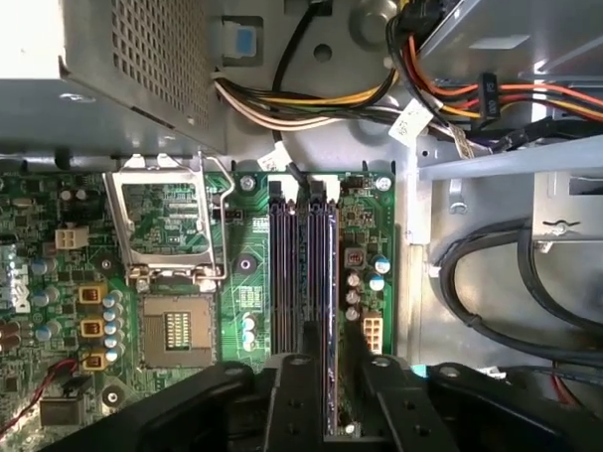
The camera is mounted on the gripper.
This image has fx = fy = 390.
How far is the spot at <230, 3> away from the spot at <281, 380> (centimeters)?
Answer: 19.4
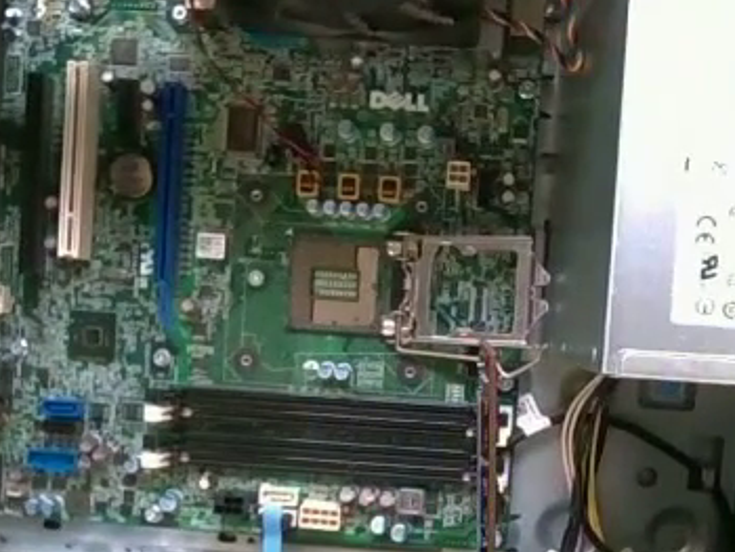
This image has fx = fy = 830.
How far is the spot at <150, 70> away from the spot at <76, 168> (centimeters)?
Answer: 5.6
